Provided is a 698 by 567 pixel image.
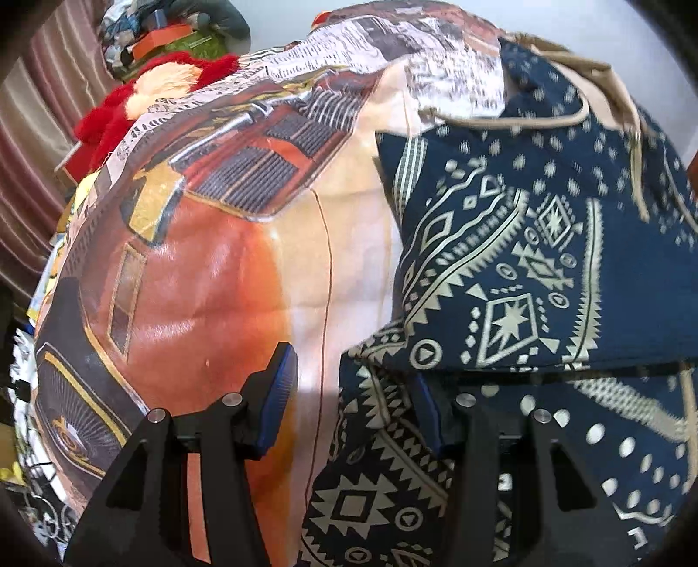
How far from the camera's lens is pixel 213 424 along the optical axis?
0.062 meters

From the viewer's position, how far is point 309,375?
0.416 feet

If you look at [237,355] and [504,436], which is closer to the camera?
[504,436]

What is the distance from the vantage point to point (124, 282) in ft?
0.303

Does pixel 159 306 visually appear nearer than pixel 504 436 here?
No

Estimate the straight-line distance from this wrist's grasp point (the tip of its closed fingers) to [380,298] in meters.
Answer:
0.034

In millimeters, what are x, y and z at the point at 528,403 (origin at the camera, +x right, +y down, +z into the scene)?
(75, 51, 85)

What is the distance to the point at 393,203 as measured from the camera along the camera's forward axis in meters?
0.168

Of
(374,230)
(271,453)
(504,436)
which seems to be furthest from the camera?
(374,230)

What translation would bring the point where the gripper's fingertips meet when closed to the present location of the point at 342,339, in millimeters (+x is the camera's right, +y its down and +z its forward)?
(-4, -4, 6)

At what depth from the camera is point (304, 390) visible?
0.406 ft

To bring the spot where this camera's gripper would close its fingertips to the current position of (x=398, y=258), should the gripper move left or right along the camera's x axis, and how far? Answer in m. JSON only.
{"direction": "right", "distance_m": 0.029}

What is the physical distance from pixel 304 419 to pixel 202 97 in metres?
0.241

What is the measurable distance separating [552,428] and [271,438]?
8.8cm

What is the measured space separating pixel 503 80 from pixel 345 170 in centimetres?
19.3

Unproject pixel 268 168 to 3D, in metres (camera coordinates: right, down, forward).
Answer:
(-0.047, -0.064, 0.139)

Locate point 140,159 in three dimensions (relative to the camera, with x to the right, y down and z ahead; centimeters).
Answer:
(-12.4, -7.1, 11.0)

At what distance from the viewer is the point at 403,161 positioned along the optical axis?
0.160 m

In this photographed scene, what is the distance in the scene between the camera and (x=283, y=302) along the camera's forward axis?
0.127 meters

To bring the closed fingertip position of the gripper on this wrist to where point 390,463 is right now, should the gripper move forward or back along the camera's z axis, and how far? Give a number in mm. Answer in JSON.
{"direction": "back", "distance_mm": 33}

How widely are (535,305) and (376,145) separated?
157 millimetres

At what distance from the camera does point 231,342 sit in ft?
0.371

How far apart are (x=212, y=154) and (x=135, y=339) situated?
0.105 meters

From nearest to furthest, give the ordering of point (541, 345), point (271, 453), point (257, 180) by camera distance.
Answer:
point (541, 345) → point (271, 453) → point (257, 180)

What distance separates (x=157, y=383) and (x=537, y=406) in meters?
0.166

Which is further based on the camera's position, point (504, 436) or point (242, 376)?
point (242, 376)

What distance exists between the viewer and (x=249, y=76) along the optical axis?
0.703 feet
